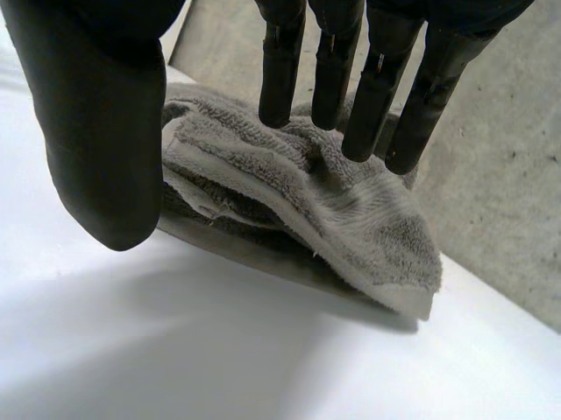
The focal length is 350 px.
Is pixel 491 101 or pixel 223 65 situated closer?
pixel 491 101

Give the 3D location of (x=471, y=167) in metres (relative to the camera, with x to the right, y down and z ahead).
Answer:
(0.256, -0.053, 0.454)

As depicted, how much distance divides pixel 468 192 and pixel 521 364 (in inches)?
8.81

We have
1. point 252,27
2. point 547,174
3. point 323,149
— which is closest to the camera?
point 323,149

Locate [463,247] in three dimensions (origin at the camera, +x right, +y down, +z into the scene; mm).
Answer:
(249, 54, 461)

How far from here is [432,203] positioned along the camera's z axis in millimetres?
481

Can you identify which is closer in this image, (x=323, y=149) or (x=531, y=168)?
(x=323, y=149)

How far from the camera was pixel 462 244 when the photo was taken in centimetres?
46.1

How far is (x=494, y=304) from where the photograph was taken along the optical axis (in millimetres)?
399

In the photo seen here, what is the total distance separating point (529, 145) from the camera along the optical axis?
41.8cm

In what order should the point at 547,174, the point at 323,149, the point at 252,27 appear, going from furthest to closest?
the point at 252,27 > the point at 547,174 > the point at 323,149

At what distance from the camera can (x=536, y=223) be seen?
0.416 metres

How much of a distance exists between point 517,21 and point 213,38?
1.732 feet

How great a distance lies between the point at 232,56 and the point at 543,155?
1.780 feet

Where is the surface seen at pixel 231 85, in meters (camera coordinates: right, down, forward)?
(-0.090, -0.241, 0.682)

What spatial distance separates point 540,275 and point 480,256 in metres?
0.065

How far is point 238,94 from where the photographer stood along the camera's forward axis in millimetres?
670

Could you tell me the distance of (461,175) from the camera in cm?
46.0

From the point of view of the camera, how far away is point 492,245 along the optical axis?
44.2 cm

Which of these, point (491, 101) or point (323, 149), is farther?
point (491, 101)

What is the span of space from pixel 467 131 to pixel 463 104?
0.122 feet

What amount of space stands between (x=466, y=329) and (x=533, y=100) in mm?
296

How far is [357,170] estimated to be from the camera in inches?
9.64
